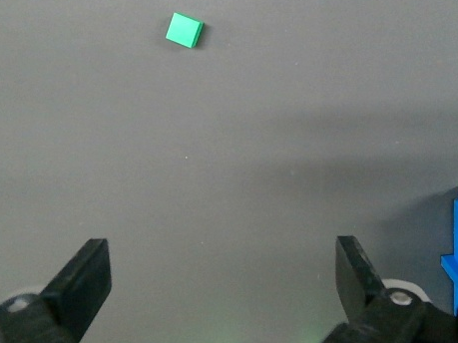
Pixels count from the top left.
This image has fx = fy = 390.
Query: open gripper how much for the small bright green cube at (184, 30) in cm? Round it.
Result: Approx. 4 centimetres
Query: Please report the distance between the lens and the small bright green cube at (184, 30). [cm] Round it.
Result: Approx. 50 centimetres
